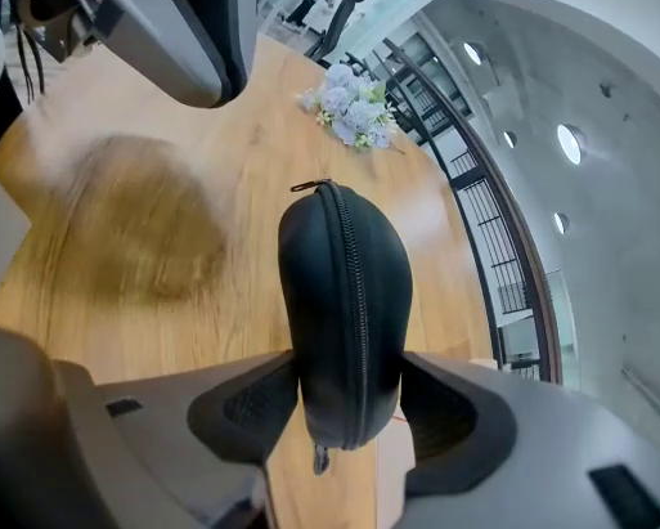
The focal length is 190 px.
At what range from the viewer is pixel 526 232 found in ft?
1.658

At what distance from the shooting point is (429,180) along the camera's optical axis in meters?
0.508

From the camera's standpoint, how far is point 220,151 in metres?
0.161

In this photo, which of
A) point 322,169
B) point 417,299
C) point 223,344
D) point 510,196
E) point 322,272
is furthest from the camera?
point 510,196

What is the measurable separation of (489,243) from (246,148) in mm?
5903

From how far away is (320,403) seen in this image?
87 mm

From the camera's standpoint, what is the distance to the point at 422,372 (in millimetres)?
75

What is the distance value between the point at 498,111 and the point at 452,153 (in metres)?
1.779

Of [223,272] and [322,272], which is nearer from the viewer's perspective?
[322,272]

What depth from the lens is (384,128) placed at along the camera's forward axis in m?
0.252

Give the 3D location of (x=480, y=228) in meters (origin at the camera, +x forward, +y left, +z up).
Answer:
(4.359, -4.088, 0.959)

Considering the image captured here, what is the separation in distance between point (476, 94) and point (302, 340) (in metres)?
5.412

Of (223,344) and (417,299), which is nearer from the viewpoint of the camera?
(223,344)

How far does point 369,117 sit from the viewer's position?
24.2cm

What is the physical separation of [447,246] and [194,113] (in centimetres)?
52.8

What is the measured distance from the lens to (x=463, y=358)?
331 mm

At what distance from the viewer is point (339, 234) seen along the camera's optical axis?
76mm

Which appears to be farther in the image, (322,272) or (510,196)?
(510,196)

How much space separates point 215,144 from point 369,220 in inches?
7.11

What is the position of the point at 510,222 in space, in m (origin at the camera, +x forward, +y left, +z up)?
(0.562, -0.693, 0.159)

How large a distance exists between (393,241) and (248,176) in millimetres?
159

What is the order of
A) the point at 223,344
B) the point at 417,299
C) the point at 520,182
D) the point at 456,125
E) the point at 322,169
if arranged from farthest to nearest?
1. the point at 520,182
2. the point at 456,125
3. the point at 417,299
4. the point at 322,169
5. the point at 223,344

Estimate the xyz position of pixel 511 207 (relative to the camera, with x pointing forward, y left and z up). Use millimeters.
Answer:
(550, -696, 214)
